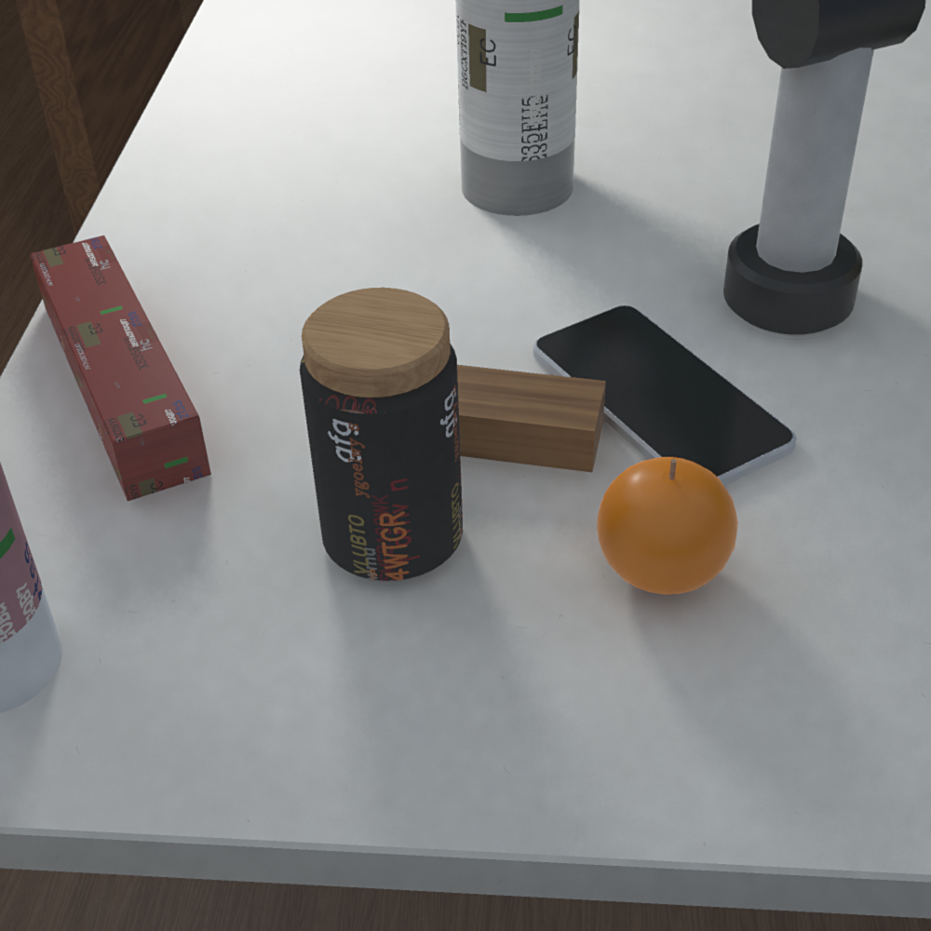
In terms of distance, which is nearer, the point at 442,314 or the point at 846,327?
the point at 442,314

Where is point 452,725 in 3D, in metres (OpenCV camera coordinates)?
(-0.006, 0.111, 0.571)

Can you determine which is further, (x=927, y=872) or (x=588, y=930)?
(x=588, y=930)

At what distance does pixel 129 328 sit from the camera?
2.379 ft

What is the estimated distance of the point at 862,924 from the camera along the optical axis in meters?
1.31

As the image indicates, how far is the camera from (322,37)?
109.2cm

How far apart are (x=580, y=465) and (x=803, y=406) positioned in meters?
0.13

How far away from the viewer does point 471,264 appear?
32.92 inches

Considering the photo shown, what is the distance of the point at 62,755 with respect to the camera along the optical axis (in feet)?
1.85

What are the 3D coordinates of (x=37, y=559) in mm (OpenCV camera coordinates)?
(-208, 46, 651)

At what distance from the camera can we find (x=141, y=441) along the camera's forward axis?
2.170 ft

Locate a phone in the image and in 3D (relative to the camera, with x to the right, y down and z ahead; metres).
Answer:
(666, 395), at (0.108, -0.038, 0.722)

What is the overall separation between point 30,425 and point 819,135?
450 millimetres

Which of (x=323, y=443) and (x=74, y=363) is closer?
(x=323, y=443)

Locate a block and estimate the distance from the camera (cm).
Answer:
[530, 417], 68.0 cm

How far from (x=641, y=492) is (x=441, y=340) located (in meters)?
0.11

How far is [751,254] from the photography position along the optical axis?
774mm

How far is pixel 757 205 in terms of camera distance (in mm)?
881

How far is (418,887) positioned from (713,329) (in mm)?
381
